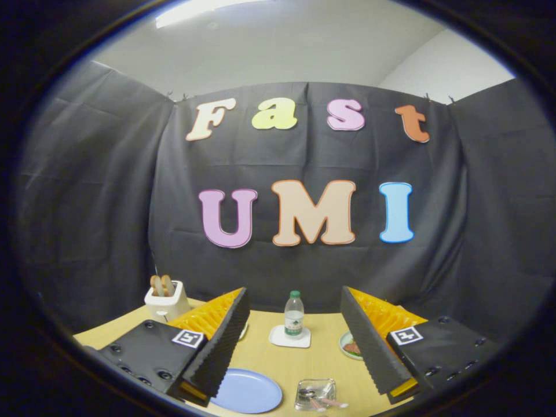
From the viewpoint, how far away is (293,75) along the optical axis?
3.541 feet

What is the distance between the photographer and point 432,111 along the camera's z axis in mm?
631

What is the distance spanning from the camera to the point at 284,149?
0.79m

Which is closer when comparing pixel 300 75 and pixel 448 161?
pixel 448 161

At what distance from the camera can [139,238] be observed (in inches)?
33.29

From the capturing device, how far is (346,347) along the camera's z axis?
396 mm

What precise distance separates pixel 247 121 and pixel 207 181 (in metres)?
0.38

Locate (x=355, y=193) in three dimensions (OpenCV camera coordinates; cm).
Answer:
(31.6, -7.2, 72.7)

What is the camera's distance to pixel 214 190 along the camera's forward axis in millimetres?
841

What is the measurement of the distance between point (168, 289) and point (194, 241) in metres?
0.35

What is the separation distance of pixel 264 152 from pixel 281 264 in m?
0.56

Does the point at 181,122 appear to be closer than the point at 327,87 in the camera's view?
No

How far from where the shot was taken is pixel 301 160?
77.4 cm

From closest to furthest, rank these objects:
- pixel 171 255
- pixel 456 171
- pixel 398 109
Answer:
pixel 456 171 < pixel 398 109 < pixel 171 255

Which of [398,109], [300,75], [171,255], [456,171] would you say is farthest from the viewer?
[300,75]

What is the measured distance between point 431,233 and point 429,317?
0.52 meters

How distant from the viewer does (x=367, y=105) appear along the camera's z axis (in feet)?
2.38

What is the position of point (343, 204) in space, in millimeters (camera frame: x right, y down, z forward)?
(264, -22, 734)

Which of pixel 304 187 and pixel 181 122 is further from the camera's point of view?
pixel 181 122

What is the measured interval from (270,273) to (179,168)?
75.1 centimetres

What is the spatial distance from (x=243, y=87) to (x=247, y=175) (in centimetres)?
62.7

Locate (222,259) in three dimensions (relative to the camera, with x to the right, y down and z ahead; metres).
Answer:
(-0.259, 0.266, 0.819)

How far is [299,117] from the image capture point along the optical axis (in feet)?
2.57
